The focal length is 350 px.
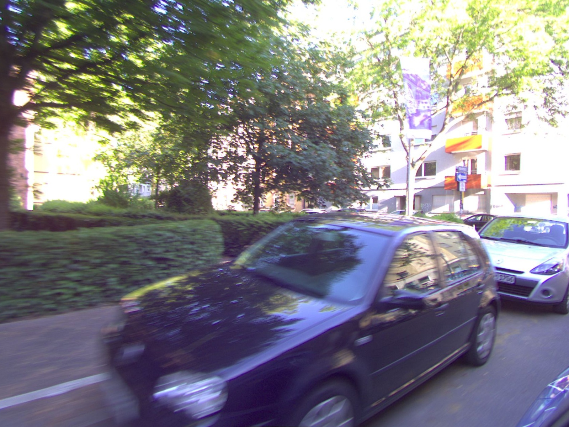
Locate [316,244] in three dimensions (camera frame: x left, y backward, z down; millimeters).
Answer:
(-364, -4017, 339)

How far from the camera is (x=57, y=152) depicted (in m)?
42.3

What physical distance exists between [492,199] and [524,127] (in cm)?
631

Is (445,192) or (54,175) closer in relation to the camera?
(445,192)

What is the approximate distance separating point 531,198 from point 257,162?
70.9 ft

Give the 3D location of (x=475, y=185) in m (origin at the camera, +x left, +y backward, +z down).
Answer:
(-13.74, -25.75, -1.95)

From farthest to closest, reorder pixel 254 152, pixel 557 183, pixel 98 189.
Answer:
pixel 557 183 > pixel 98 189 > pixel 254 152

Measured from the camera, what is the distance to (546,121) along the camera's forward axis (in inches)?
929

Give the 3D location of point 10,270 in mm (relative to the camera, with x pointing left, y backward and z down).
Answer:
(3073, -3880, 612)

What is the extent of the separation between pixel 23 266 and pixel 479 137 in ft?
91.9

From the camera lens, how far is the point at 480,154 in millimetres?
26584

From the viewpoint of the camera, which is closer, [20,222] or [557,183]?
[20,222]

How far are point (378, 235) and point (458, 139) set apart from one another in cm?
2723

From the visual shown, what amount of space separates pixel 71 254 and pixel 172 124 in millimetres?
4259

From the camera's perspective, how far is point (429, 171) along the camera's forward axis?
34.0 metres

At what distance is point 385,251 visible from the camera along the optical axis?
4.16m

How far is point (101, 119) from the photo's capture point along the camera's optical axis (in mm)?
7617

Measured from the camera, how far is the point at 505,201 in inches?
1003

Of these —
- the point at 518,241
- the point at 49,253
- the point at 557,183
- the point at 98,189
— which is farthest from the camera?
the point at 557,183

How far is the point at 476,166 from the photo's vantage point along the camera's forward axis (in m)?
29.7

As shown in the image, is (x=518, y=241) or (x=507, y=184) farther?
(x=507, y=184)

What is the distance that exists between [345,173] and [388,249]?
885cm

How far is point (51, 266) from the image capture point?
13.7ft
